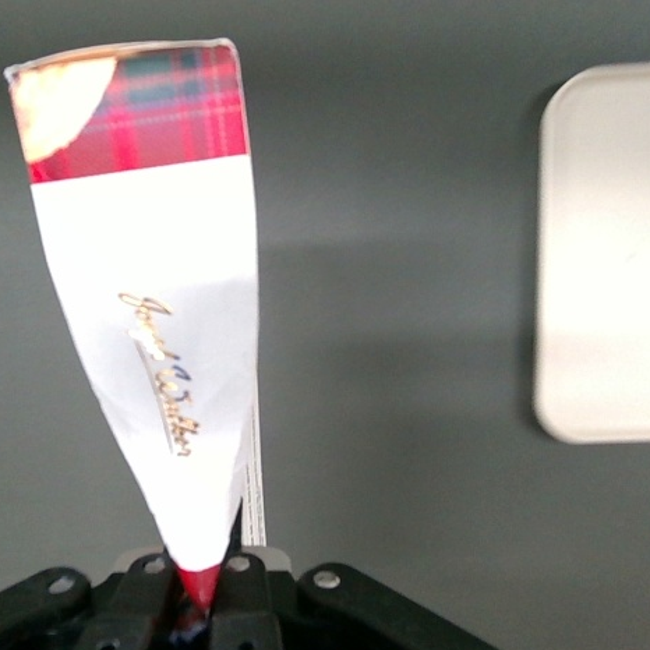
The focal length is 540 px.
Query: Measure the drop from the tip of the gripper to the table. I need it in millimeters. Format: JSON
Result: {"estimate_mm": 261}
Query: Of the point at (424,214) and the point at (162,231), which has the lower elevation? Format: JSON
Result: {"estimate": "point at (424,214)"}
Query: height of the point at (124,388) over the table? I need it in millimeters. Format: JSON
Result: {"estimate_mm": 310}
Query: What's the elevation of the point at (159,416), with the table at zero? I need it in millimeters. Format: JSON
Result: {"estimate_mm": 310}
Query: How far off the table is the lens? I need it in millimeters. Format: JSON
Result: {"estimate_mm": 414}
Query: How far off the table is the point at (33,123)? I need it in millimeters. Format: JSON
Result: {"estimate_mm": 313}
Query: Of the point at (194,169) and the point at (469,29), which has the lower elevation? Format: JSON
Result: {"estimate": "point at (469,29)"}
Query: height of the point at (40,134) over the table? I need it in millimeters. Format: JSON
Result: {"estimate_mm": 313}
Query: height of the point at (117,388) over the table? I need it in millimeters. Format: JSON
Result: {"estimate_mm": 310}
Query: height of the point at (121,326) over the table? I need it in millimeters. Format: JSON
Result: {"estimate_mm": 311}
